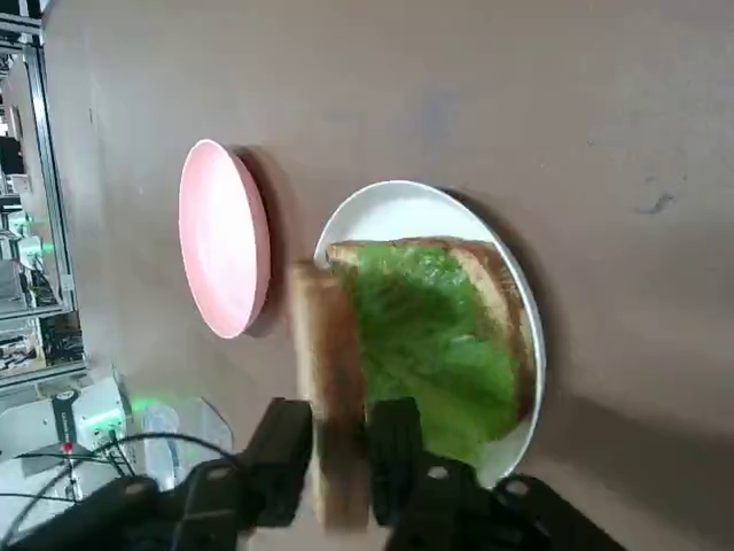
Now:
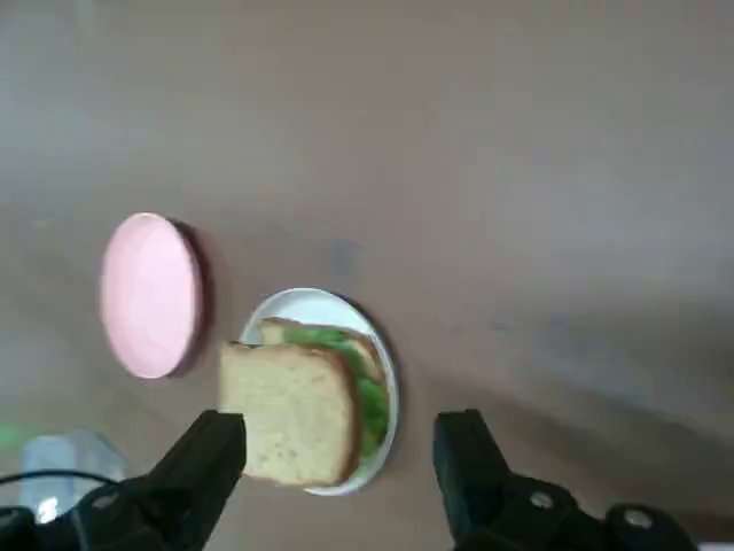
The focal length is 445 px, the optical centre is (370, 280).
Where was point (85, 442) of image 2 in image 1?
[191, 407]
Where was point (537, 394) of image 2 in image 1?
out of view
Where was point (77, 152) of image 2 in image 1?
[147, 96]
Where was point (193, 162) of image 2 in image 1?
[240, 58]
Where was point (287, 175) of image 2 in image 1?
[344, 23]
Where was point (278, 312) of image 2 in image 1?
[352, 231]
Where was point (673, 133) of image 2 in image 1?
out of view
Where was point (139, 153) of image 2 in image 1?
[192, 72]
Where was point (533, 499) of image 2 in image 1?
on the gripper
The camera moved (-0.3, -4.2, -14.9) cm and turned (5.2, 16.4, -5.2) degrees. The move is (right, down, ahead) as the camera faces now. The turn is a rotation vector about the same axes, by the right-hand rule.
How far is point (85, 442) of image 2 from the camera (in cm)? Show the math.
Same point in image 1: (191, 407)
Lens distortion: small
With the camera's turn undone = (191, 407) rotated by (-5.2, -16.4, 5.2) degrees = (-8, 454)
Disparity in x = -8 - 85 = -93 px
Pixels from centre = -8 - 370 = -378 px
Depth = (focal length × move right - pixels from centre × move ahead) / disparity = (445 × (-0.3) - (-378) × (-14.9)) / (-93) = (-133.5 - 5632.2) / (-93) = -5765.7 / (-93) = 62.0 cm
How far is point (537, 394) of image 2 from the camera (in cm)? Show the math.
Same point in image 1: out of view, so can't triangulate
Estimated depth ≈ 30.5 cm
